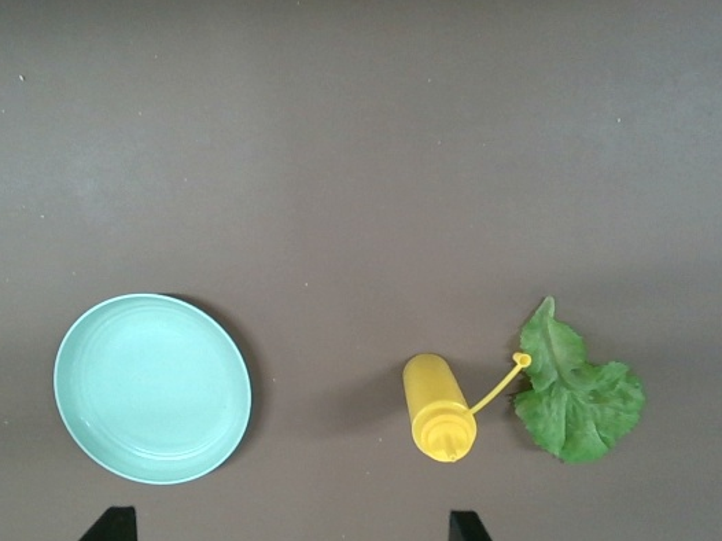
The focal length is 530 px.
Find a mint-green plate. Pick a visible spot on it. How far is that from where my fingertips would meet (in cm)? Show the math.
Where the fingertips would meet: at (297, 522), depth ~ 16.4 cm
Mint-green plate: at (151, 375), depth ~ 53.8 cm
Ahead = object depth - fingertip depth = 53.8 - 16.4 = 37.4 cm
Right of the fingertips ~ -17.3 cm
Down from the fingertips ~ -1.3 cm
Straight-line distance = sqrt(ahead**2 + right**2 + down**2) = sqrt(37.4**2 + (-17.3)**2 + (-1.3)**2) = 41.2 cm
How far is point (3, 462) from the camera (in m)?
0.578
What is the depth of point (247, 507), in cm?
57.4
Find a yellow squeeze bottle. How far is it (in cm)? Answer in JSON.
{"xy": [441, 415], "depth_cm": 38.6}
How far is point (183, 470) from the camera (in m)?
0.546
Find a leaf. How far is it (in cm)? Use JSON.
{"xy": [581, 405], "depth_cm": 51.6}
